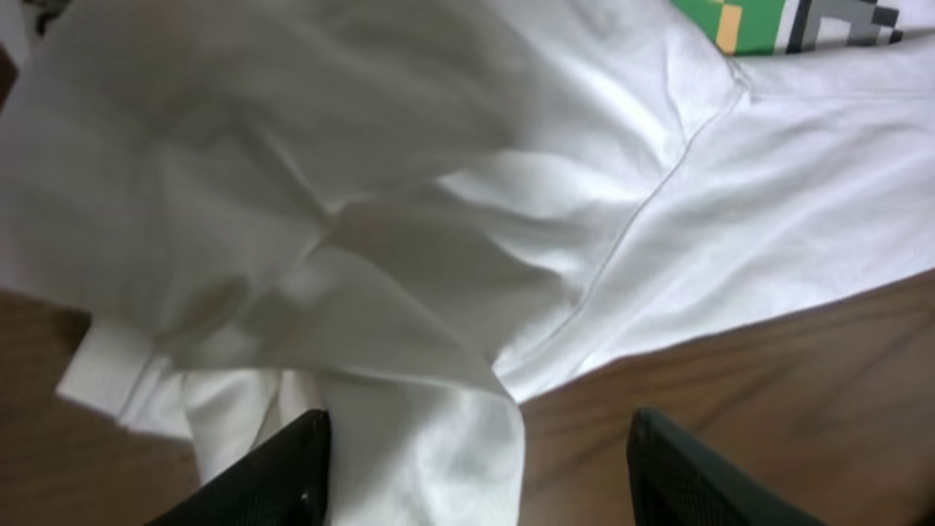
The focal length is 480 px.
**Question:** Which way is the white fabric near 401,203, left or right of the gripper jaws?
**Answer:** Left.

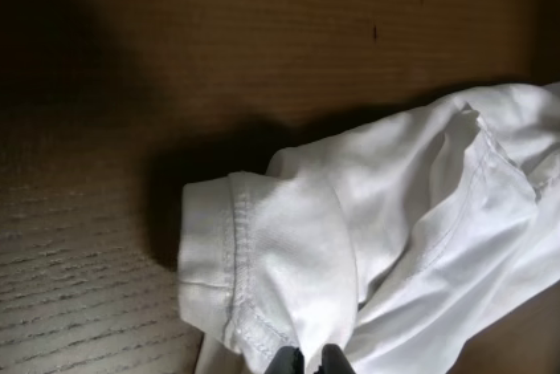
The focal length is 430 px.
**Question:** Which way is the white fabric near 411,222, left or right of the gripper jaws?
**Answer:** Right.

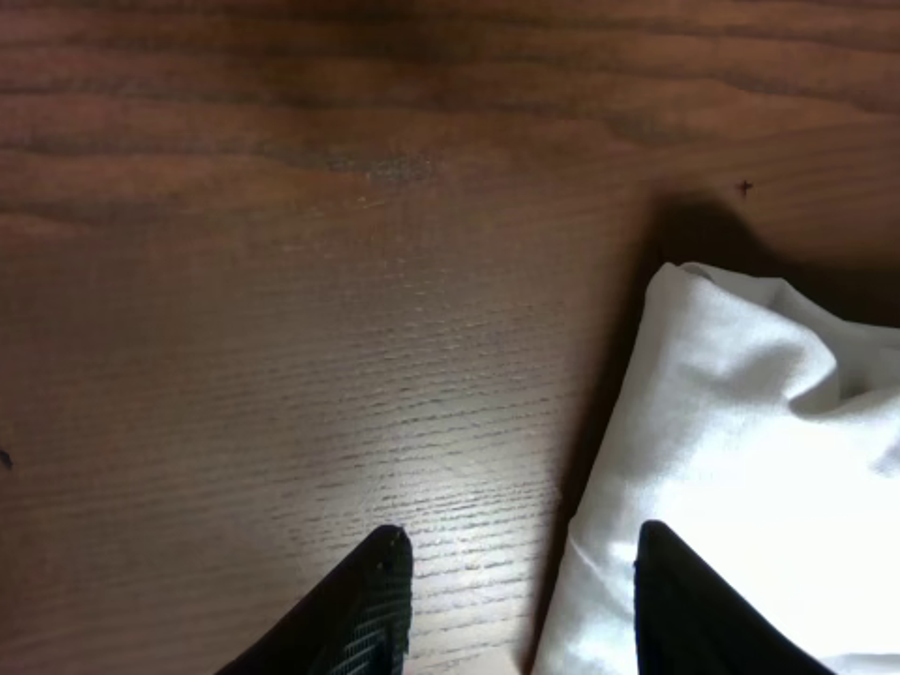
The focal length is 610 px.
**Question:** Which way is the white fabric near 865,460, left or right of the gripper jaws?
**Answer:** Right.

